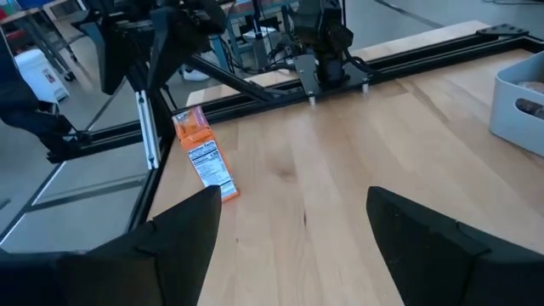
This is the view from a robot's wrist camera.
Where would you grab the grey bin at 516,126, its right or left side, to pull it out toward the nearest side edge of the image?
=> right
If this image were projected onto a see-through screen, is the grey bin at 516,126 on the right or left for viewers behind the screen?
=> left
